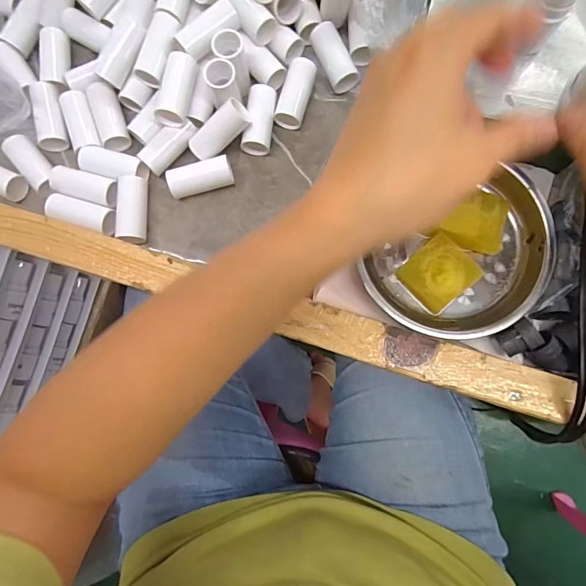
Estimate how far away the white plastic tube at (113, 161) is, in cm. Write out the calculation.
Edge pixels: (76, 155), (149, 174)
Real size ≈ 5.6 cm
Size in the image = √((149 − 76)² + (174 − 155)²) = 75 px
Focal length ≈ 400 px
Depth = focal length × real size / size in the image = 400 × 5.6 / 75 = 29.9 cm
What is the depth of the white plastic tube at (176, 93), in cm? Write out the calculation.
Edge pixels: (185, 52), (167, 125)
Real size ≈ 5.3 cm
Size in the image = √((185 − 167)² + (125 − 52)²) = 75 px
Depth = focal length × real size / size in the image = 400 × 5.3 / 75 = 28.3 cm
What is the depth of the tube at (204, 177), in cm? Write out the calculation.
Edge pixels: (167, 187), (231, 168)
Real size ≈ 4.9 cm
Size in the image = √((231 − 167)² + (187 − 168)²) = 67 px
Depth = focal length × real size / size in the image = 400 × 4.9 / 67 = 29.3 cm
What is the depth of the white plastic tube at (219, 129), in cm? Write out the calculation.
Edge pixels: (194, 156), (244, 106)
Real size ≈ 5.0 cm
Size in the image = √((244 − 194)² + (156 − 106)²) = 71 px
Depth = focal length × real size / size in the image = 400 × 5.0 / 71 = 28.2 cm
